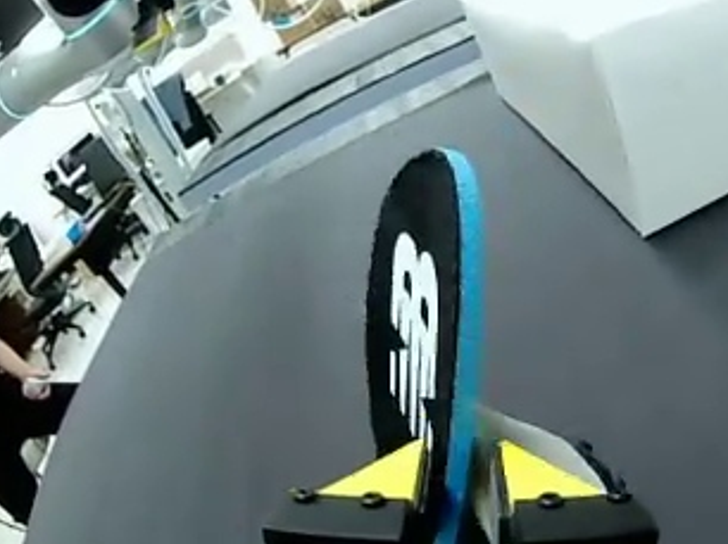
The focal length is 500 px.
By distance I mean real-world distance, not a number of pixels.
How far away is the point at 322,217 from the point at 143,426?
30.6cm

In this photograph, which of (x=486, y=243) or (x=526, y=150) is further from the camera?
(x=526, y=150)

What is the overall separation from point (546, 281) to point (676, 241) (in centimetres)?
9.2

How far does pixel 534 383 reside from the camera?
25.9 centimetres

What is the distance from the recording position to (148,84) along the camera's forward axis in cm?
184.5

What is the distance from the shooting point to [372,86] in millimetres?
1031

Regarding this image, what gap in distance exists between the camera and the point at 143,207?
2444mm

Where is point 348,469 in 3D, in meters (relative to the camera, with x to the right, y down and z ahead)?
(-0.013, 0.117, 0.282)

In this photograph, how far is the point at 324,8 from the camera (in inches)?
154.68

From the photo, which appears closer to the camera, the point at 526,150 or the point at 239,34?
the point at 526,150

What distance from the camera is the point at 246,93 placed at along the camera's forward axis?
13.846 feet

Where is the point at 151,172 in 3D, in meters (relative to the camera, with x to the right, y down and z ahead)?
(-0.930, -0.413, 1.989)

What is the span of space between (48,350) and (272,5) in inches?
140.10

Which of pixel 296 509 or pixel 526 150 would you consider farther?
pixel 526 150

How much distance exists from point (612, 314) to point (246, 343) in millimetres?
322

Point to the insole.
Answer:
(424, 321)

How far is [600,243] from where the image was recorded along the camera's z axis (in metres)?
0.309

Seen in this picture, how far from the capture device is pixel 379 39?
4.976 feet
